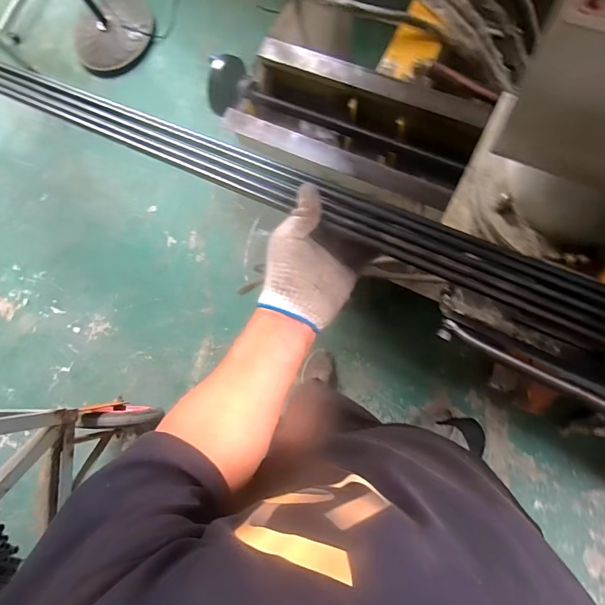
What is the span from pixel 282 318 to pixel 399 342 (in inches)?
43.91

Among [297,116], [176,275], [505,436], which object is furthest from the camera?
[176,275]

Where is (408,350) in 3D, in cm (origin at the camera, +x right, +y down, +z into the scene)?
(40.4, 18.4, 142.7)

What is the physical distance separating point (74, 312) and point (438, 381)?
1600mm

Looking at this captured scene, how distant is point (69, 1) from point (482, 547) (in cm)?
251.7

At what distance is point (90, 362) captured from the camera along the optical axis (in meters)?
1.742

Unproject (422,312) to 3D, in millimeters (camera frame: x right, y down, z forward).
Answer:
(446, 40, 1400)

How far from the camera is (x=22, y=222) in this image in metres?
1.948

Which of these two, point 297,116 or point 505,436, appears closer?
point 297,116

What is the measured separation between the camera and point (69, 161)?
6.338 feet

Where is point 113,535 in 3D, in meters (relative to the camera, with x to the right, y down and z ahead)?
(-0.133, 0.166, 0.270)

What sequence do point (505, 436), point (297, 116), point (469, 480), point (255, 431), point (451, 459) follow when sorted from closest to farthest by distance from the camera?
point (469, 480) < point (451, 459) < point (255, 431) < point (297, 116) < point (505, 436)

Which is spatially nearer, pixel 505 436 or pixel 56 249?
pixel 505 436

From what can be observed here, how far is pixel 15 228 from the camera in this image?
6.356 ft

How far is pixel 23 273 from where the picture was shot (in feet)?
6.182

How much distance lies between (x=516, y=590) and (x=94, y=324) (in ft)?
6.189

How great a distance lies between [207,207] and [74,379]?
3.151 feet

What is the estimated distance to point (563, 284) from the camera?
14.86 inches

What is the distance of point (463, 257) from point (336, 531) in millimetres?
313

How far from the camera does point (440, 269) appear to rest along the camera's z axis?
0.428 meters

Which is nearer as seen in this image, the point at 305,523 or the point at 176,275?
the point at 305,523

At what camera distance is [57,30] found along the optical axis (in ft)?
6.291

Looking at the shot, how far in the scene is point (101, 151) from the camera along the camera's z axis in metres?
1.891
